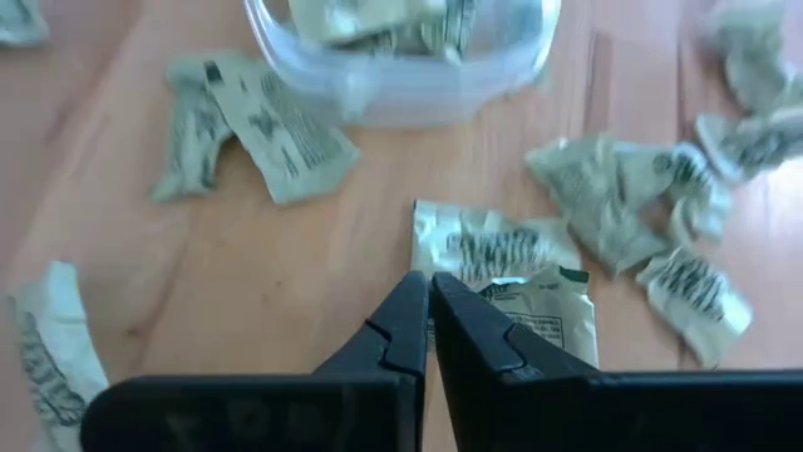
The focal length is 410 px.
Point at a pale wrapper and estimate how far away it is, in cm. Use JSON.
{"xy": [478, 245], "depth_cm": 14.4}
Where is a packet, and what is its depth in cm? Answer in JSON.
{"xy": [693, 296], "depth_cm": 14.9}
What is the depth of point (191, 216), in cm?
13.5
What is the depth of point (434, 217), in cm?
14.6
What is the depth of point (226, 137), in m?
0.144
